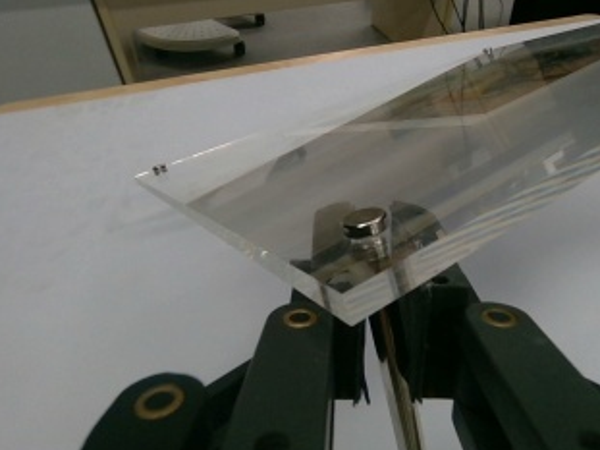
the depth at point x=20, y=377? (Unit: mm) The depth is 215 millimetres.
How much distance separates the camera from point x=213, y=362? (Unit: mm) The depth is 214 millimetres.
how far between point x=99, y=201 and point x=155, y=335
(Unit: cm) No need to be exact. Around 13 centimetres.
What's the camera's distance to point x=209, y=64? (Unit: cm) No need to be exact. I'd estimate 169 centimetres.
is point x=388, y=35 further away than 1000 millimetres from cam yes
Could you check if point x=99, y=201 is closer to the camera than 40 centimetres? yes
